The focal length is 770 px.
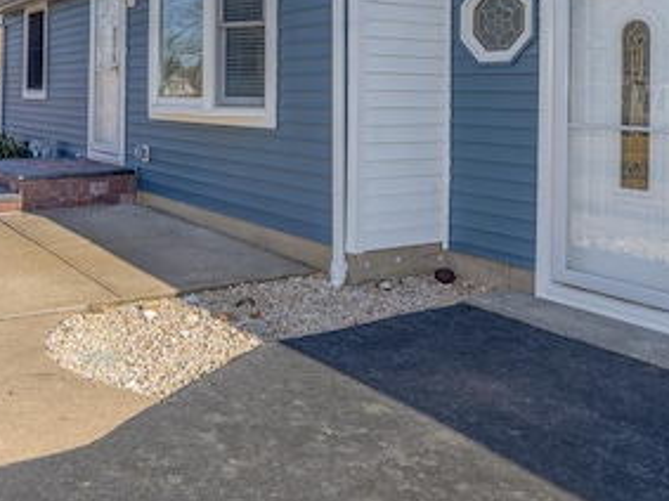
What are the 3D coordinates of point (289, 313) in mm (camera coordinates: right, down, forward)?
(-306, 394, 5003)

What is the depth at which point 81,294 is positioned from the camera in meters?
5.02

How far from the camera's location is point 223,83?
6812 mm

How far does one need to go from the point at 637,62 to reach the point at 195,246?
3554mm

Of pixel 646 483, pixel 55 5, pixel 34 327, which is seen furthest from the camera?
pixel 55 5

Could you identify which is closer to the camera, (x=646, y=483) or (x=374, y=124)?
(x=646, y=483)

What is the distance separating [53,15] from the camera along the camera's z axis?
34.0ft

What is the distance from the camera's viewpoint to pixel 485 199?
228 inches

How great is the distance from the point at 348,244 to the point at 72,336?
216cm

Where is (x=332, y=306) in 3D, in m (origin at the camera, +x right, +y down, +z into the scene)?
(-0.04, 0.36, 5.20)

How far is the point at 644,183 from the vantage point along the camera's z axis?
16.3 feet

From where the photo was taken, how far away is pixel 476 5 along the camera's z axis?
565cm

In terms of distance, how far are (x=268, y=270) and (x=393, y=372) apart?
80.4 inches

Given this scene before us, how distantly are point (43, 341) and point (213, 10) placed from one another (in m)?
3.63

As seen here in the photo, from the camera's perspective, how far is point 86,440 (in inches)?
122

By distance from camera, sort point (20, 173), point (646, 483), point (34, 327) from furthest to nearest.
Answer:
point (20, 173), point (34, 327), point (646, 483)

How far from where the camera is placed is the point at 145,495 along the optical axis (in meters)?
2.71

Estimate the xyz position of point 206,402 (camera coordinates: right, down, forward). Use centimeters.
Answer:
(-59, 69, 353)

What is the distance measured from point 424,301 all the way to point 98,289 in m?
2.22

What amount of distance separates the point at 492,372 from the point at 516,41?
2.43 m

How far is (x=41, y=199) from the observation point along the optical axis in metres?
8.13

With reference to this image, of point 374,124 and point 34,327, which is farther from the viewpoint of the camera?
point 374,124

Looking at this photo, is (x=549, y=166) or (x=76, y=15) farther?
(x=76, y=15)
